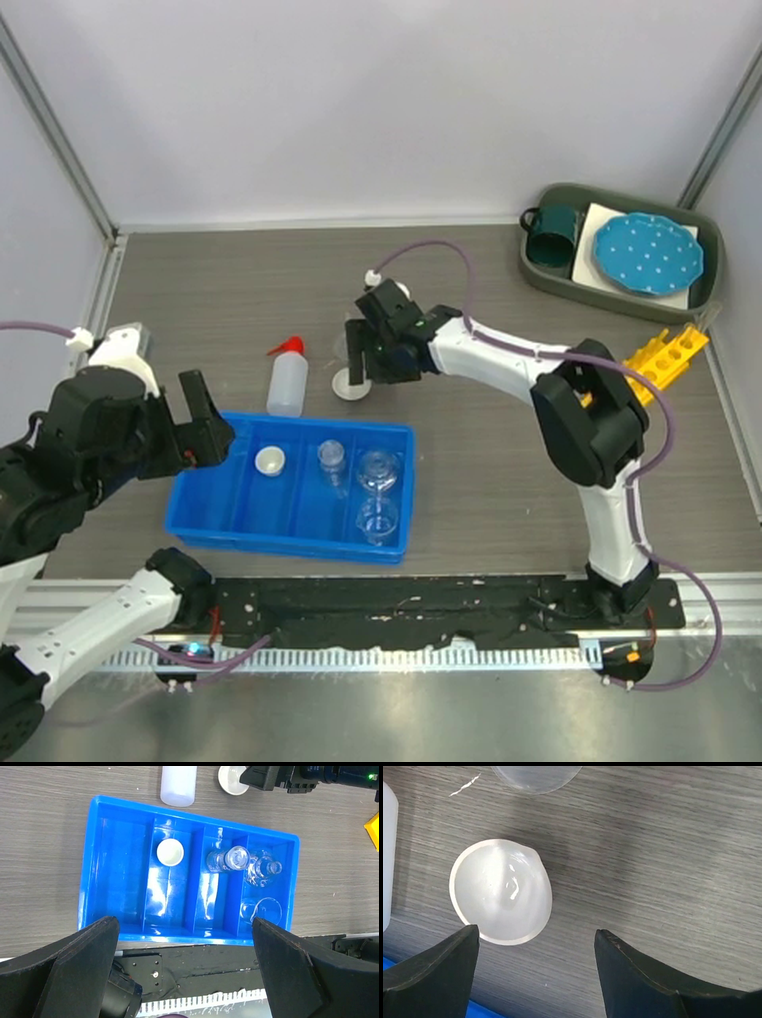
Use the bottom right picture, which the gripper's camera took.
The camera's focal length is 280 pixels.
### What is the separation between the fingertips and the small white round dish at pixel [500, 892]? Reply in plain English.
The distance separating the small white round dish at pixel [500, 892] from the fingertips is 4.0 centimetres.

